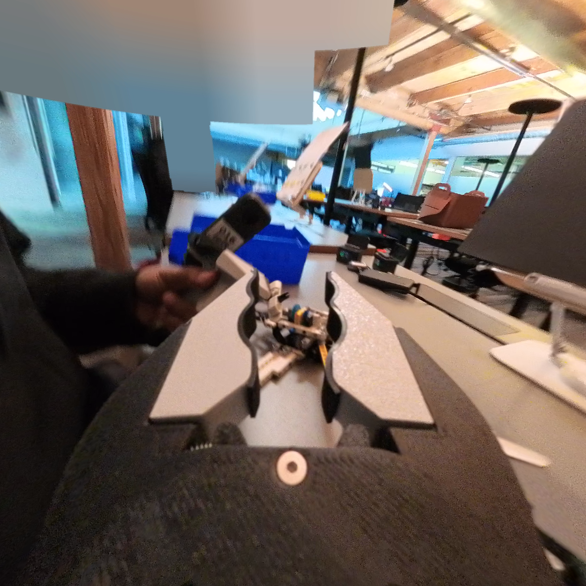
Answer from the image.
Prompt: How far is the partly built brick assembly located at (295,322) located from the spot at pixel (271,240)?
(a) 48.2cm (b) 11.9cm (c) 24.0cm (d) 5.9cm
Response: c

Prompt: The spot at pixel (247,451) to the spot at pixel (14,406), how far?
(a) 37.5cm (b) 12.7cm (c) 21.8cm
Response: c

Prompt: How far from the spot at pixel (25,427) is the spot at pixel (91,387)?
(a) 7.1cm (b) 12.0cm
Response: a

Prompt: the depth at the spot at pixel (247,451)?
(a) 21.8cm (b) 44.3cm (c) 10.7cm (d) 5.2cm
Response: d

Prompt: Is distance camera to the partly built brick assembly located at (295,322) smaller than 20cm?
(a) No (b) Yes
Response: a

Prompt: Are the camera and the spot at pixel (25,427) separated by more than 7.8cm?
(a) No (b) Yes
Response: b

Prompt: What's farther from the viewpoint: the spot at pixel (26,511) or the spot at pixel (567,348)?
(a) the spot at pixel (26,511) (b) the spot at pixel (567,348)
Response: b

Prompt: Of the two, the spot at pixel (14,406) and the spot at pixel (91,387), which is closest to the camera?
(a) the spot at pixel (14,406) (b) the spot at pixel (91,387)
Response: a

